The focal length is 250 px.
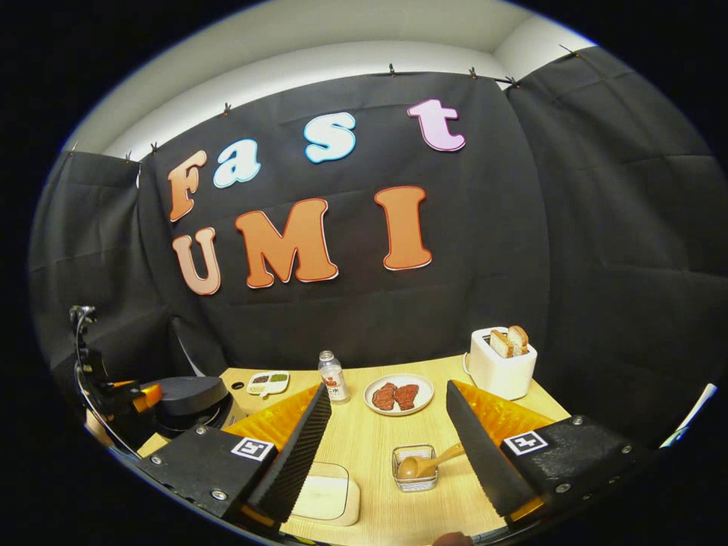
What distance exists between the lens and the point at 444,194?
74.6 cm

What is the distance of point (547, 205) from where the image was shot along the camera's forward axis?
26.71 inches

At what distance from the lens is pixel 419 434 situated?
0.424 metres

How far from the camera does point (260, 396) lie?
2.131 feet

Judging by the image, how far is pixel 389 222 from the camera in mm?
776

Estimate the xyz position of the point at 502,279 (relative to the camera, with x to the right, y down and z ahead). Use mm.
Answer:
(492, 24, 768)

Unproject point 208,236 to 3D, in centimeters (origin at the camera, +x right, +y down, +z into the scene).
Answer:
(-62.8, -16.9, 82.8)

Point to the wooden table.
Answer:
(366, 448)

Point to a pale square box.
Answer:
(324, 493)

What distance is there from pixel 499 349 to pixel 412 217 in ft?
1.725

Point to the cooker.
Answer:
(186, 396)

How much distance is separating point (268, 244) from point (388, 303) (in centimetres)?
48.4

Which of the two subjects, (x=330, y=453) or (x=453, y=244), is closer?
(x=330, y=453)

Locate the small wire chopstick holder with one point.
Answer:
(416, 482)

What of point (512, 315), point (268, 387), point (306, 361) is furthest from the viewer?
point (306, 361)

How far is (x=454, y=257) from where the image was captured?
2.549 ft

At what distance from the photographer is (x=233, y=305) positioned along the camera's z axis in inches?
34.82

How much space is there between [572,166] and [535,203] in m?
0.238

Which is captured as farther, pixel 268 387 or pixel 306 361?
pixel 306 361

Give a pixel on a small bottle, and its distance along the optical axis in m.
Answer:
(334, 376), 0.601 m

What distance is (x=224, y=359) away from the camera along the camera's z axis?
105.4 centimetres

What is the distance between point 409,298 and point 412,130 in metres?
0.682
